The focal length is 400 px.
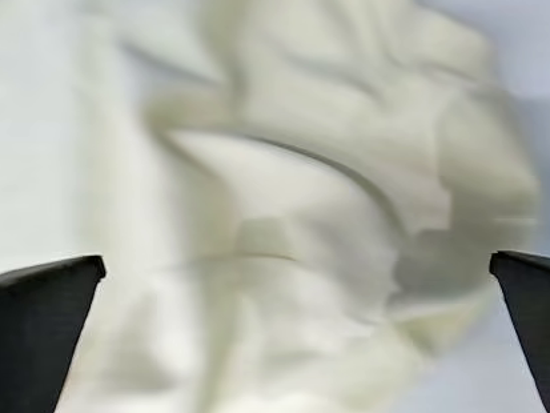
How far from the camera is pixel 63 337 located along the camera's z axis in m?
0.089

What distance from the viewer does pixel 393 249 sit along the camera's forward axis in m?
0.115

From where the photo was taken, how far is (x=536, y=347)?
0.239 feet

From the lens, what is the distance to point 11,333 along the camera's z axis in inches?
2.88

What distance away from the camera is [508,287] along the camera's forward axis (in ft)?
0.279

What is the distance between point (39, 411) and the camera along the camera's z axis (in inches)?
3.10

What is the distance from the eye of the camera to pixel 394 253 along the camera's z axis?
115 mm

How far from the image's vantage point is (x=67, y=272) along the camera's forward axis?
93 millimetres
